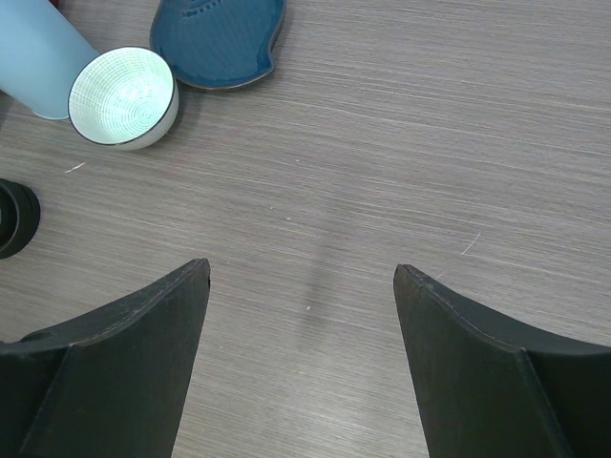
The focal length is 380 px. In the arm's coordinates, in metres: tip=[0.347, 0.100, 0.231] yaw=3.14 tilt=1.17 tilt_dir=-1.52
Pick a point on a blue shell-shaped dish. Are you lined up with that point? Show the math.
Blue shell-shaped dish: pixel (215, 43)
Going straight down, the gripper lands at: (329, 313)
Gap right in the picture ≈ -0.123 m
Gap up in the picture ≈ 0.296 m
Picture right, in the arm's axes = (cos(yaw), sin(yaw)) = (cos(3.14), sin(3.14)) = (-1.000, 0.002)
Picture up, in the arm's axes = (-sin(yaw), cos(yaw)) = (-0.002, -1.000)
Move = gap right × picture right + gap up × picture up = -0.123 × (-1.000, 0.002) + 0.296 × (-0.002, -1.000) = (0.122, -0.296) m
New position = tip + move = (0.347, 0.100) + (0.122, -0.296) = (0.469, -0.196) m
Length of the move = √(0.122² + (-0.296)²) = 0.320 m
Lined up (within 0.02 m)? 0.320 ≥ 0.02, so no
